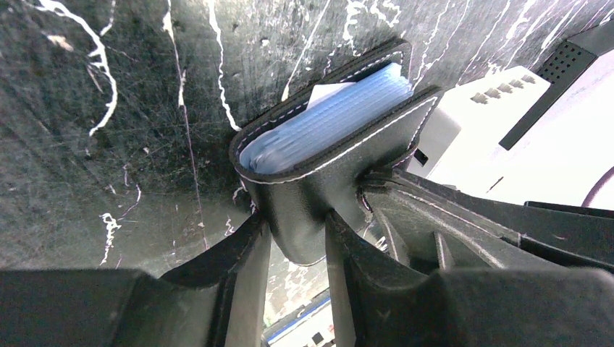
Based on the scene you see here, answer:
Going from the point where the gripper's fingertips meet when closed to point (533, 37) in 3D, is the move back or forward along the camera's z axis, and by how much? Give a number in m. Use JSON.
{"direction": "forward", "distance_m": 0.041}

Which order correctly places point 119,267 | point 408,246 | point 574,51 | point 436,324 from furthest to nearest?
point 574,51 > point 408,246 > point 119,267 > point 436,324

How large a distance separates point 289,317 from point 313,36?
16.28 inches

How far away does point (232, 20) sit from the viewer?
0.071 meters

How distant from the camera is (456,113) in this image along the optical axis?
166 millimetres

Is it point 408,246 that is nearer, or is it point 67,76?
point 67,76

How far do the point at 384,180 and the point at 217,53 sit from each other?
3.15 inches

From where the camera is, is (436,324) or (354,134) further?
(354,134)

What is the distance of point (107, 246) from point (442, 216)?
0.121 m

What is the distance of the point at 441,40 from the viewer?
13.0cm

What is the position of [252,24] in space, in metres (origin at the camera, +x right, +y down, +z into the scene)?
(-0.012, -0.037, 0.075)

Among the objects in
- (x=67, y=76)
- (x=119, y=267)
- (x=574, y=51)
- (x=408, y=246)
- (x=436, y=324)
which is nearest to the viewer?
(x=436, y=324)

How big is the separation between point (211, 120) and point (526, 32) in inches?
7.53

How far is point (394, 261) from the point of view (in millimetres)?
84

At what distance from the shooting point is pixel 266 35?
8.0cm

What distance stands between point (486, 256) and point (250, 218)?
94 mm

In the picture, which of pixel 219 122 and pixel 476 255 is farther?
pixel 476 255

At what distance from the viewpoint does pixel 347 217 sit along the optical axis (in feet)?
0.502

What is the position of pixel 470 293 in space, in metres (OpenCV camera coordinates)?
(0.017, 0.012, 0.032)

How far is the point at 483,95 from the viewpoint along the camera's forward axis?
0.177 metres

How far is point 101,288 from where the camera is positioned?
3.2 centimetres

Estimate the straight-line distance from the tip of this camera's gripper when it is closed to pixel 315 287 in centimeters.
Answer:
25.0

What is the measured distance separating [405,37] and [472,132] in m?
0.096

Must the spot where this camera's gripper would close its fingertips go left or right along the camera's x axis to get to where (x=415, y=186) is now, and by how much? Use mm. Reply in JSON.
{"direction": "right", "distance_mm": 47}

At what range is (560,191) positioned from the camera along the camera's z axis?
0.577 meters

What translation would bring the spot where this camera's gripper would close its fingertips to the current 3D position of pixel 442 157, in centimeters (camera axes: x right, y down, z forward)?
(8.5, -2.9, 3.5)

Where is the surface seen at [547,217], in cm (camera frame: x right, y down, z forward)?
(10.4, 1.7, 13.1)
